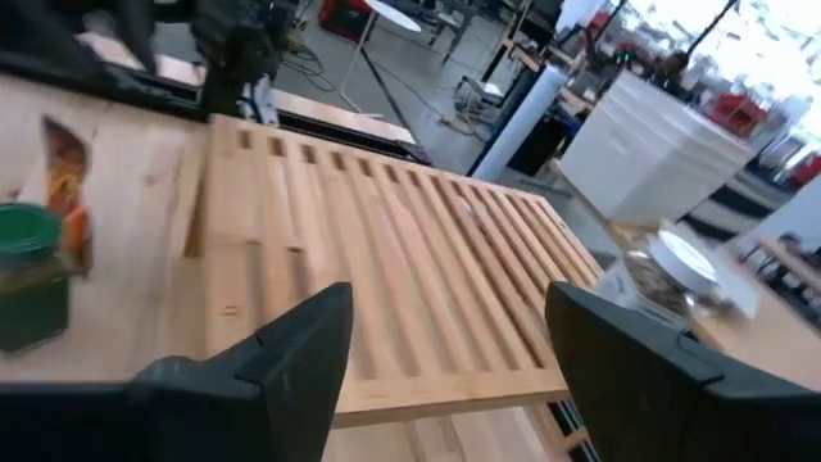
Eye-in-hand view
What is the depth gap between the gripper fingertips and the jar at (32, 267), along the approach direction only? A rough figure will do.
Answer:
about 13 centimetres
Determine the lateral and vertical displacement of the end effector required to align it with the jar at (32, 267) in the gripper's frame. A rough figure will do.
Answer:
left by 24 centimetres and down by 6 centimetres
